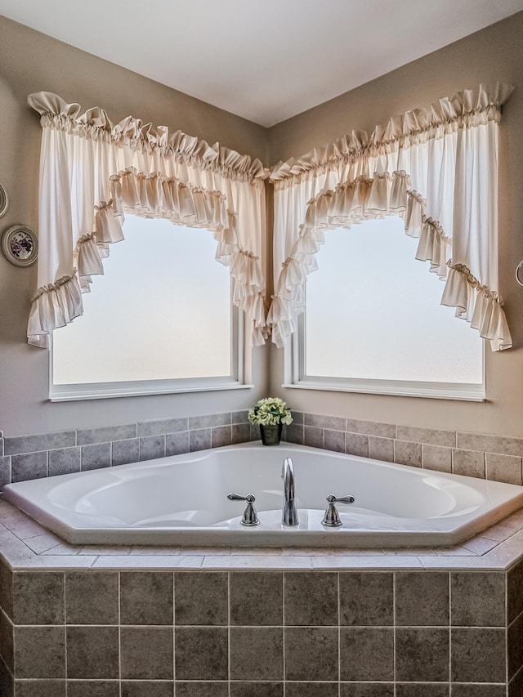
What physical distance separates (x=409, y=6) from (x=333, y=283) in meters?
1.43

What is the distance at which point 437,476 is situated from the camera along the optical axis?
2291 mm

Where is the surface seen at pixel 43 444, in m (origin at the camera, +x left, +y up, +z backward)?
(1.01, -0.44, -2.29)

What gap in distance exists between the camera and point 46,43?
2307 millimetres

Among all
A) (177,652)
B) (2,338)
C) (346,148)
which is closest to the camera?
(177,652)

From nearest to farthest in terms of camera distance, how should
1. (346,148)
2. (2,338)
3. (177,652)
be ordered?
(177,652)
(2,338)
(346,148)

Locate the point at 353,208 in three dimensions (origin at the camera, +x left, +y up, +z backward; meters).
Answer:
(-0.49, 0.74, -2.64)

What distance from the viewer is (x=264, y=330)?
10.4 ft

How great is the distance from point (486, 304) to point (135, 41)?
204cm

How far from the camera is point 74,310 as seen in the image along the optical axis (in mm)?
2254

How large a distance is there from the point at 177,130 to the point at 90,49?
0.56m

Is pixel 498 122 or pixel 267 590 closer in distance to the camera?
pixel 267 590

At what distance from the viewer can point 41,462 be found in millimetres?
2279

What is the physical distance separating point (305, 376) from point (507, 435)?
1.31 m

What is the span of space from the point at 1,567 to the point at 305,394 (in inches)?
76.3

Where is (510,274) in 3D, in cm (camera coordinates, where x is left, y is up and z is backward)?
(-109, 33, -217)

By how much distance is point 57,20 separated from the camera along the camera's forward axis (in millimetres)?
2215

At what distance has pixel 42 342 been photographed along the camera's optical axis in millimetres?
2232

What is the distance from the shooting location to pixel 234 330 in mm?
3244

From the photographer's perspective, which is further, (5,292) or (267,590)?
(5,292)

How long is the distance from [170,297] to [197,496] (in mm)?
1130

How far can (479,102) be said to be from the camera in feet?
7.18

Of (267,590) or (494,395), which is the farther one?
(494,395)
